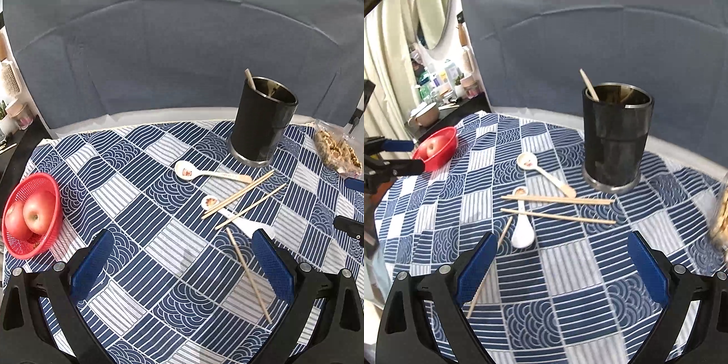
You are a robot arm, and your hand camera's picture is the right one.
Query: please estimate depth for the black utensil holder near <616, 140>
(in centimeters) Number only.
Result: 21.2
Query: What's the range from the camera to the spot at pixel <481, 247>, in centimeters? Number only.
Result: 9.1
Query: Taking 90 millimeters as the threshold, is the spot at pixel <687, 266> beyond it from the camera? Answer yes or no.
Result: yes
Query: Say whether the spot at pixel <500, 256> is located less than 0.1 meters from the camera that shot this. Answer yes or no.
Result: no
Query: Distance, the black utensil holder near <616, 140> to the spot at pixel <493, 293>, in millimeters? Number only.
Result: 279
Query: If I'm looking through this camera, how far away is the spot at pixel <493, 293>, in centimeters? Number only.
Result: 20.6
